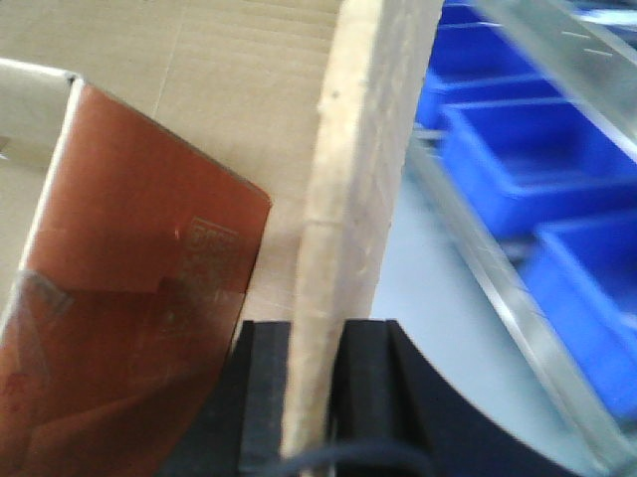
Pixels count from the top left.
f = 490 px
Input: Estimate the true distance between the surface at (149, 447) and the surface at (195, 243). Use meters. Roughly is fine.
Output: 0.07 meters.
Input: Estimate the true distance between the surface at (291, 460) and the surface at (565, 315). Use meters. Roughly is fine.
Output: 1.08 meters.
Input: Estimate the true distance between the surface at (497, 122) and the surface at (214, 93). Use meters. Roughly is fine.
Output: 1.03 meters.
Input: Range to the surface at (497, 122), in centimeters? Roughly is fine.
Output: 118 centimeters.
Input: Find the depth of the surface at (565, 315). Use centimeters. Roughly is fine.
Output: 101 centimeters.
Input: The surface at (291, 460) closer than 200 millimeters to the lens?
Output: Yes.
